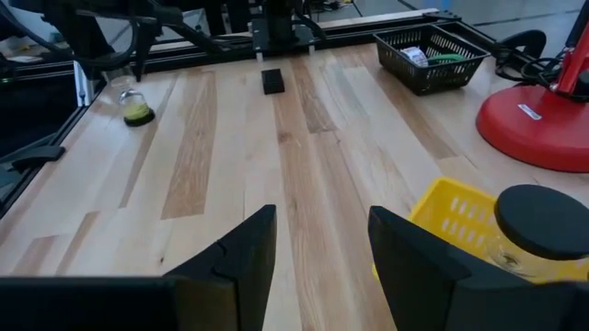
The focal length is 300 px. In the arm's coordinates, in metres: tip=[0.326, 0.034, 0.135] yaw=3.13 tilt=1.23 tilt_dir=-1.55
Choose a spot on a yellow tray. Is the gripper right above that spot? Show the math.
Yellow tray: at (453, 211)
Going straight down, the gripper lands: below the picture
Error right in the picture ≈ 0.111 m
Error up in the picture ≈ 0.096 m
Picture right, in the arm's axes = (cos(yaw), sin(yaw)) = (cos(3.13), sin(3.13)) = (-1.000, 0.012)
Picture up, in the arm's axes = (-sin(yaw), cos(yaw)) = (-0.012, -1.000)
Move = error right × picture right + error up × picture up = 0.111 × (-1.000, 0.012) + 0.096 × (-0.012, -1.000) = (-0.112, -0.095) m
New position = tip + move = (0.326, 0.034) + (-0.112, -0.095) = (0.214, -0.061) m
Length of the move = √((-0.112)² + (-0.095)²) = 0.147 m
Lined up (within 0.02 m)? 0.147 ≥ 0.02, so no
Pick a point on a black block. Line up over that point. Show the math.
Black block: at (272, 82)
Going straight down, the gripper lands: below the picture
Error right in the picture ≈ -0.062 m
Error up in the picture ≈ 0.400 m
Picture right, in the arm's axes = (cos(yaw), sin(yaw)) = (cos(3.13), sin(3.13)) = (-1.000, 0.012)
Picture up, in the arm's axes = (-sin(yaw), cos(yaw)) = (-0.012, -1.000)
Move = error right × picture right + error up × picture up = -0.062 × (-1.000, 0.012) + 0.400 × (-0.012, -1.000) = (0.057, -0.401) m
New position = tip + move = (0.326, 0.034) + (0.057, -0.401) = (0.383, -0.367) m
Length of the move = √(0.057² + (-0.401)²) = 0.405 m
Lined up already (within 0.02 m)? 0.405 ≥ 0.02, so no
